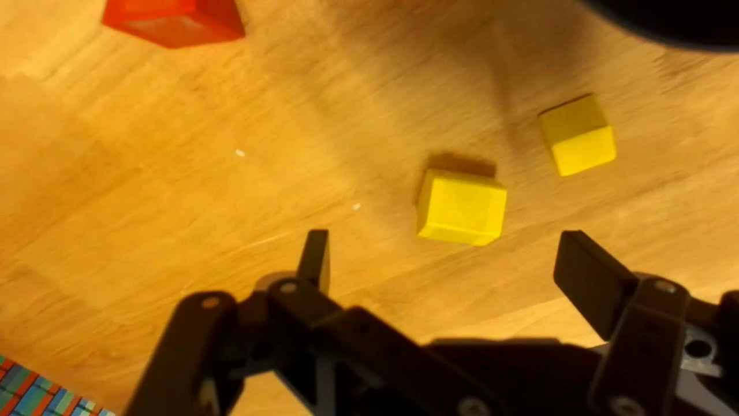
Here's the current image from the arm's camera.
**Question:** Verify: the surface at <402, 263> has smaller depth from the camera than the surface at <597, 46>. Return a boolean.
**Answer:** False

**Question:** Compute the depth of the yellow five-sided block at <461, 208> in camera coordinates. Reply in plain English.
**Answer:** I'd estimate 22.2cm.

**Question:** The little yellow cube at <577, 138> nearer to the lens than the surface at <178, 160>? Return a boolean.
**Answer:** True

